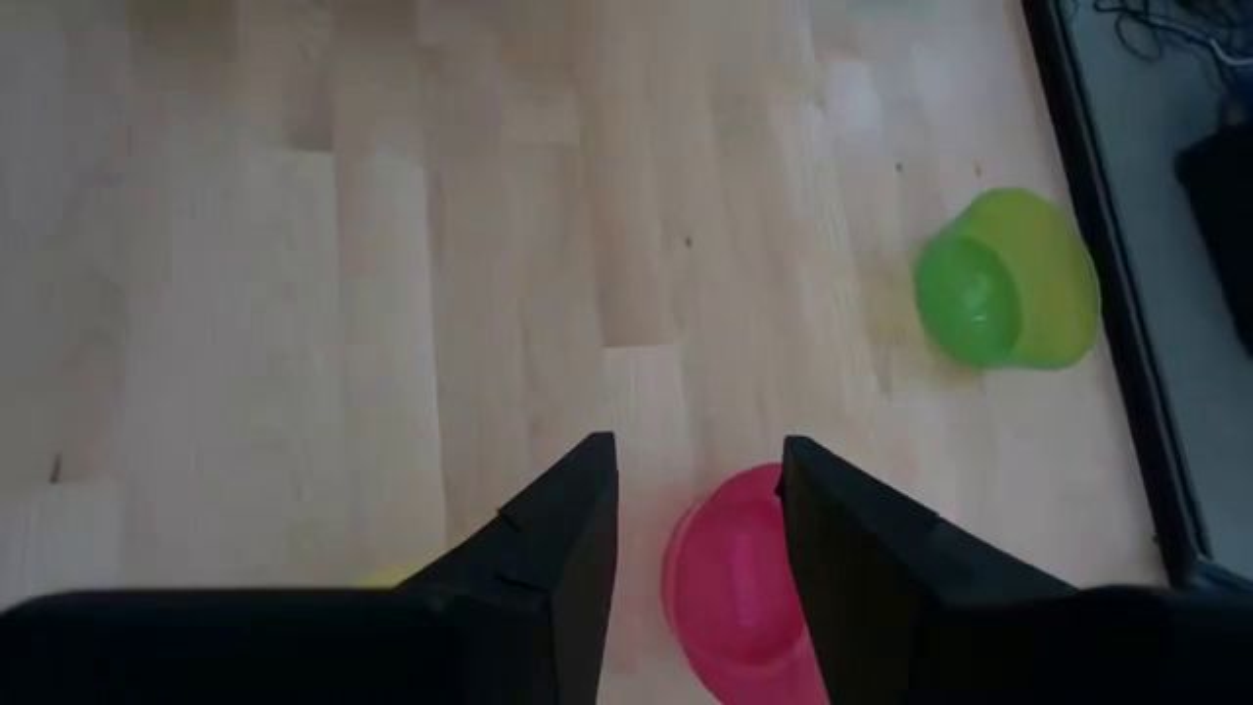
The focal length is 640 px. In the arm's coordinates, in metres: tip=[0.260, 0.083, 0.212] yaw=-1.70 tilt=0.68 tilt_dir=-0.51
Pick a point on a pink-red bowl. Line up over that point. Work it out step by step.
Pink-red bowl: at (735, 586)
Where the gripper would land: (522, 505)
Error right in the picture ≈ 0.115 m
Error up in the picture ≈ -0.040 m
Picture right, in the arm's axes = (cos(yaw), sin(yaw)) = (cos(-1.70), sin(-1.70)) = (-0.129, -0.992)
Picture up, in the arm's axes = (-sin(yaw), cos(yaw)) = (0.992, -0.129)
Move = error right × picture right + error up × picture up = 0.115 × (-0.129, -0.992) + (-0.040) × (0.992, -0.129) = (-0.055, -0.109) m
Goal = tip + move = (0.260, 0.083) + (-0.055, -0.109) = (0.205, -0.026) m
Distance to move = √((-0.055)² + (-0.109)²) = 0.122 m
Lined up already (within 0.02 m)? 0.122 ≥ 0.02, so no
